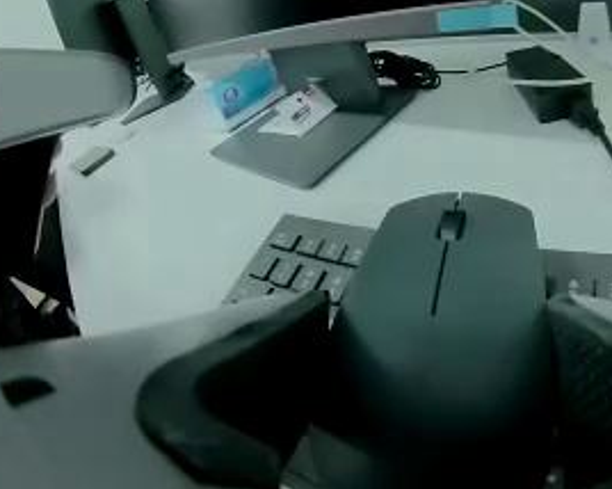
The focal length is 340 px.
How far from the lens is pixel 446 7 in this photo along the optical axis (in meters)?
0.143

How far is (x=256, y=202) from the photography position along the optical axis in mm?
339

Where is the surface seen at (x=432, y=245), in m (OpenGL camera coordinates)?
(0.043, -0.002, -0.116)

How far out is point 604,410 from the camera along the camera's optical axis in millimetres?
67

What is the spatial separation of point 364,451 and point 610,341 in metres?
0.074

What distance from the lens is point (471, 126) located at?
27.3 cm

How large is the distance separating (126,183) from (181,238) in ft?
0.831

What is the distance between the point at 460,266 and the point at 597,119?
0.193 m

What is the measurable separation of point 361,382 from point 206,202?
31.0cm

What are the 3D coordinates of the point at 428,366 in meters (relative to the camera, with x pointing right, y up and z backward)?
(0.032, -0.036, -0.097)

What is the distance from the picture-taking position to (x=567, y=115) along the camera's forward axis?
215 mm

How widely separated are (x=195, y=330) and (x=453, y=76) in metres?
0.399

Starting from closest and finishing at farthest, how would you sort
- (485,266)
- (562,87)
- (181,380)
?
(181,380), (485,266), (562,87)

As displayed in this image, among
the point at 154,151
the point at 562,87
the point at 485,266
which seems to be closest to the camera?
the point at 485,266

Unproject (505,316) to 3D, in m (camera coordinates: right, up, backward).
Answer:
(0.058, -0.025, -0.096)

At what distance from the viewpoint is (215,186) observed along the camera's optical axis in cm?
39.9

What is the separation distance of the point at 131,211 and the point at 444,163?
38.2cm

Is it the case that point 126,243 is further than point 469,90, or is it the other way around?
point 126,243

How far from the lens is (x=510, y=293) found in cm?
9.9

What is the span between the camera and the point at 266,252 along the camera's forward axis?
24.0cm

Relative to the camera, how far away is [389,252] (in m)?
0.123

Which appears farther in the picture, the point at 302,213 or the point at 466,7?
the point at 302,213
